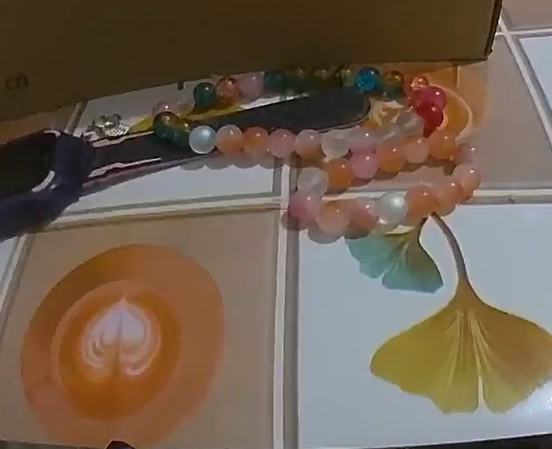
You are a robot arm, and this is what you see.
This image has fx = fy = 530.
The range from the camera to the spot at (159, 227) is 14.8 centimetres.
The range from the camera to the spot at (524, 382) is 10.5 centimetres.
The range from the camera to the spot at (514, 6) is 20.8 centimetres.
